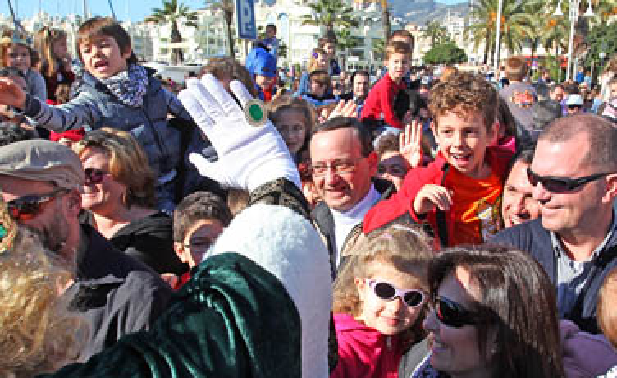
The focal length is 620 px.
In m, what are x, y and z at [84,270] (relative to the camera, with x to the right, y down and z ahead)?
(-0.91, 0.35, 2.74)

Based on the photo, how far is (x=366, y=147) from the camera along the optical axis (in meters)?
3.85

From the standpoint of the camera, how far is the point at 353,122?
376 centimetres

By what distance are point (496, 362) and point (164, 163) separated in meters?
3.72

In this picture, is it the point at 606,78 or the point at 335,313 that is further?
the point at 606,78

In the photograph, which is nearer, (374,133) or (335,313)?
(335,313)

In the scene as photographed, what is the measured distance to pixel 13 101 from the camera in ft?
13.2

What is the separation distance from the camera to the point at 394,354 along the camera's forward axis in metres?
2.46

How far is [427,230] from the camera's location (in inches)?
128

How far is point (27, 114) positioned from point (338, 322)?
284cm

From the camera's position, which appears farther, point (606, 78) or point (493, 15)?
point (493, 15)

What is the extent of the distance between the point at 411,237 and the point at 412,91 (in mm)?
5059

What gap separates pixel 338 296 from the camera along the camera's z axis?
2.66 meters

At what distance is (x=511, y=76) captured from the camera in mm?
9514

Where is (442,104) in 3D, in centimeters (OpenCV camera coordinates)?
(79, -50, 357)

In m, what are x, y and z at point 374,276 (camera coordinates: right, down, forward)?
(0.28, 0.36, 2.48)

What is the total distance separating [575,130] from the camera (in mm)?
2860

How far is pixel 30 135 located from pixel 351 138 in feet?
6.78

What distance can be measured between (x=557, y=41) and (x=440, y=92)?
51598mm

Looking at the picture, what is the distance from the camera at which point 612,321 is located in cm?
191

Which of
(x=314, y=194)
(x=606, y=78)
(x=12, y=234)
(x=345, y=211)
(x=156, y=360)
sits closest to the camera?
(x=156, y=360)

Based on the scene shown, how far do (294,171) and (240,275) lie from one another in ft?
2.83

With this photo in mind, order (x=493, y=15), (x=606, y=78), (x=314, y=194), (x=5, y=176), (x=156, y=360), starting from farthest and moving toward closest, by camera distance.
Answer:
(x=493, y=15), (x=606, y=78), (x=314, y=194), (x=5, y=176), (x=156, y=360)
